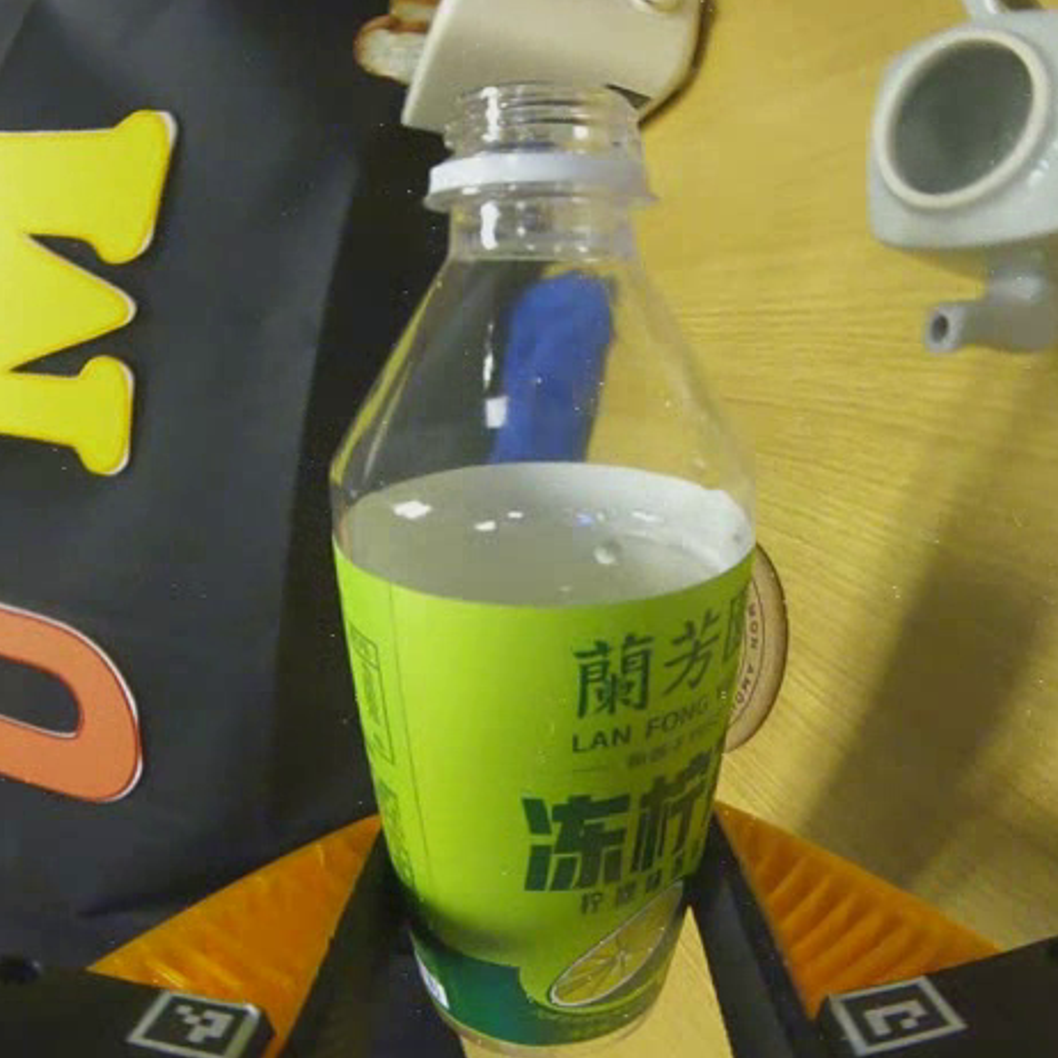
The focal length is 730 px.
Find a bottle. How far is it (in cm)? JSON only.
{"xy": [541, 470], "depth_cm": 8.4}
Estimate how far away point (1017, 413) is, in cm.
16.3
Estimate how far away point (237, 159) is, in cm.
45.0
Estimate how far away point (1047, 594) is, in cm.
14.9
